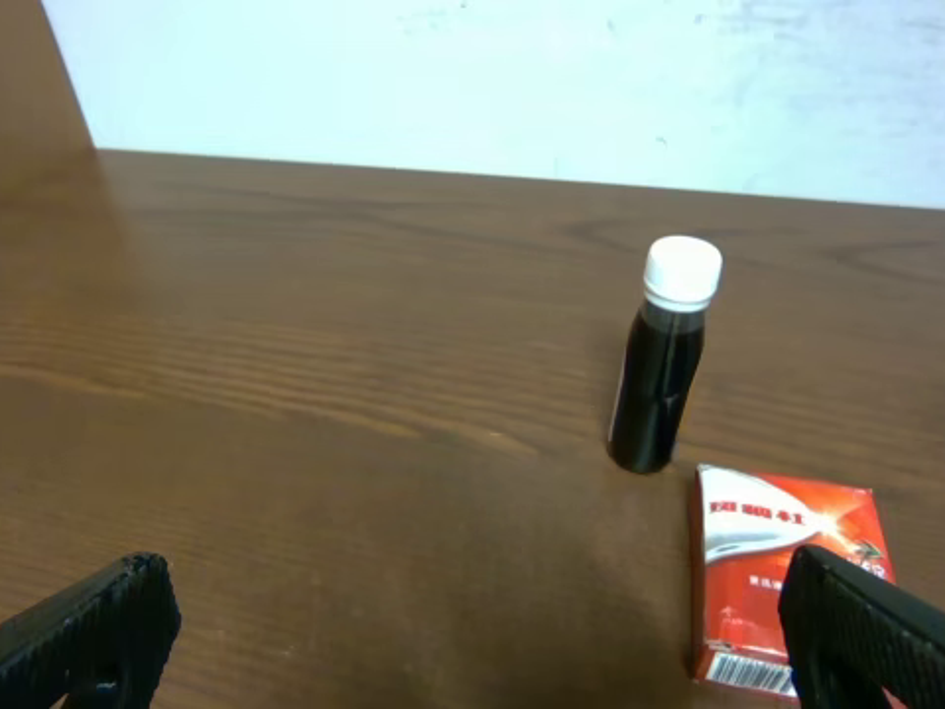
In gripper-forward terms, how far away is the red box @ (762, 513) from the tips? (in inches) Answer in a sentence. Along the tool axis, the red box @ (762, 513) sits beyond the tool tip by 5.2 inches.
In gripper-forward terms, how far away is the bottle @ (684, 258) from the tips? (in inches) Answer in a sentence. Along the tool axis, the bottle @ (684, 258) sits beyond the tool tip by 6.8 inches.
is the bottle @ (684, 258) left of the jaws no
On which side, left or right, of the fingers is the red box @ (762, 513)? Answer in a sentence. In the photo, the red box @ (762, 513) is found to the right of the gripper.
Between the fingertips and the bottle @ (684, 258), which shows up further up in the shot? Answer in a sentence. In the shot, the bottle @ (684, 258) appears further up.
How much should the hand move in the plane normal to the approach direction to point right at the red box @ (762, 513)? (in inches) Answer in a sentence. In the end effector's frame, pointing the fingers straight at the red box @ (762, 513) calls for a shift of 4.8 inches right and 3.9 inches down.
